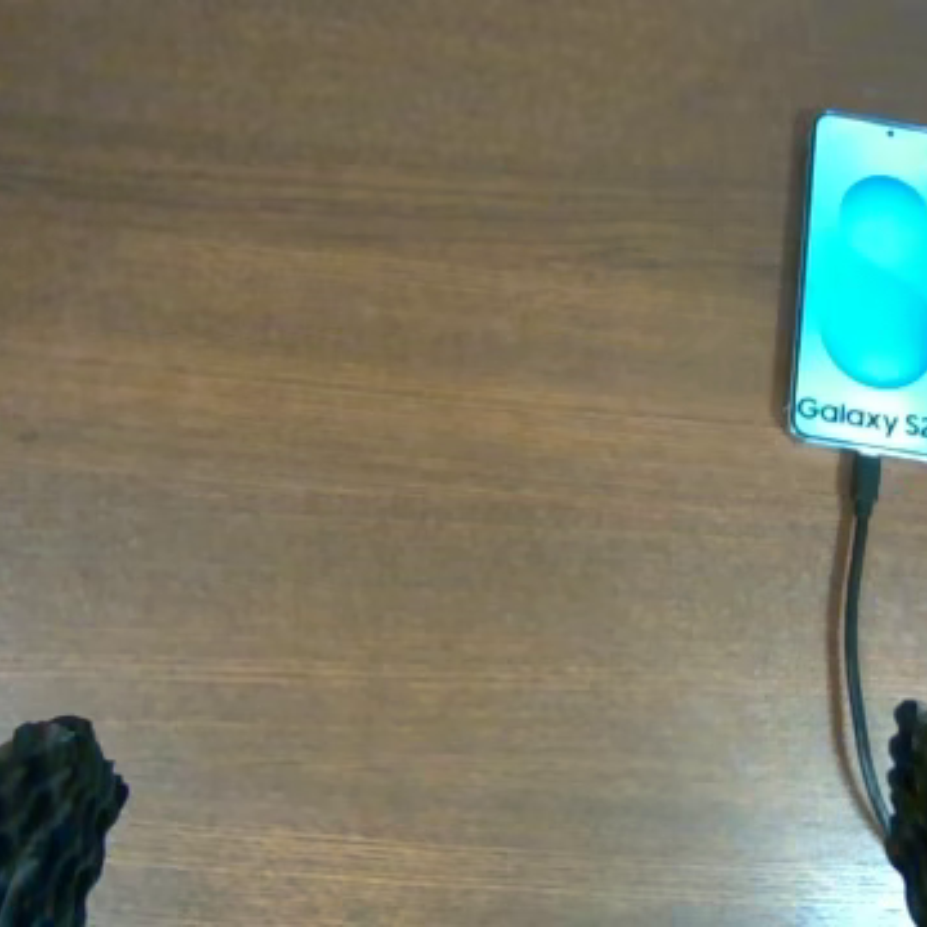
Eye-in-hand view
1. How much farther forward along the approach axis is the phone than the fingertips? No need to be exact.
Around 28cm
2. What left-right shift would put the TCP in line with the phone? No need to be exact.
16cm to the right
